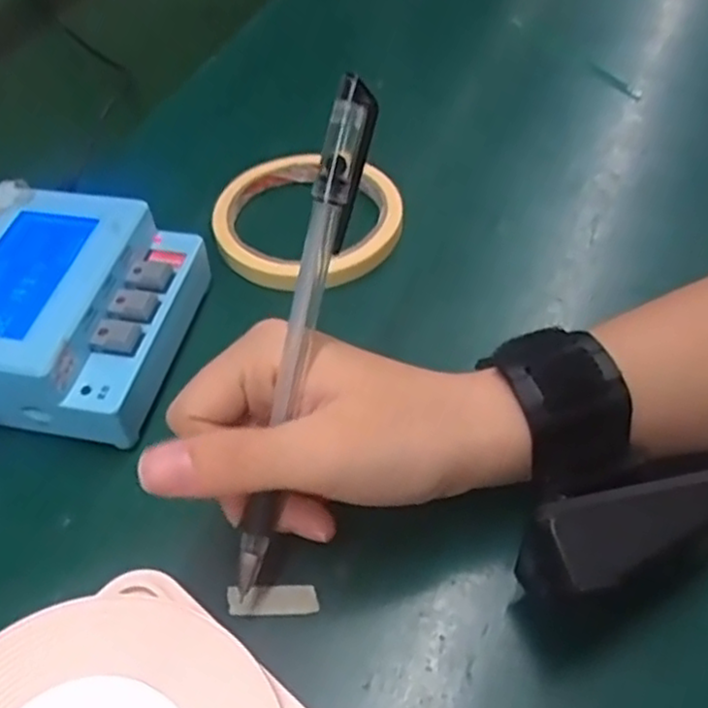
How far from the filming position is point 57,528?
0.881 feet

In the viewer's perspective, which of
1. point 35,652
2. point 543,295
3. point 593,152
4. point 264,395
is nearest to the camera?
point 35,652

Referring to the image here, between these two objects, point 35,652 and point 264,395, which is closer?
point 35,652

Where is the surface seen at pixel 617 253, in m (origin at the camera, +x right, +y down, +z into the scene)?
(0.129, -0.049, 0.357)

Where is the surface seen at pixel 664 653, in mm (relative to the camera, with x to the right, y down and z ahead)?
(101, 97, 235)

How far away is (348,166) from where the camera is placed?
208 millimetres

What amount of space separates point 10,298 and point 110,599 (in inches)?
5.73

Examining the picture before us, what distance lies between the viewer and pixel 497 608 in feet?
0.80

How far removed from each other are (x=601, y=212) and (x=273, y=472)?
0.806 feet

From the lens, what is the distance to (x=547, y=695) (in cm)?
22.8

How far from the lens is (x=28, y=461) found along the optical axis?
284 millimetres

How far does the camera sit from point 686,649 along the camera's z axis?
23.5 cm

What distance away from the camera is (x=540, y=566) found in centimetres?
21.7

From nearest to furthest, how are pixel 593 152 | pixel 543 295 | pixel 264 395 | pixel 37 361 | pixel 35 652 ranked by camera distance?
pixel 35 652, pixel 264 395, pixel 37 361, pixel 543 295, pixel 593 152

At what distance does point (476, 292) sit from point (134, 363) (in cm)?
15.9

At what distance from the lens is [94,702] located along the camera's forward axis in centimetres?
18.3

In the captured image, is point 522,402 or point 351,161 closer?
point 351,161

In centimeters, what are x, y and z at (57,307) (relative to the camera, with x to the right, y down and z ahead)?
(-11.5, -1.8, 27.6)

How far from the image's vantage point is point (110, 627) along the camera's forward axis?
193 millimetres

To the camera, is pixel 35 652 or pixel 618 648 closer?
pixel 35 652

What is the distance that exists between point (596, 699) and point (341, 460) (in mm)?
114

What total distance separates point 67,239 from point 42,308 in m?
0.04

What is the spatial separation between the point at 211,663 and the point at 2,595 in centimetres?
11.3
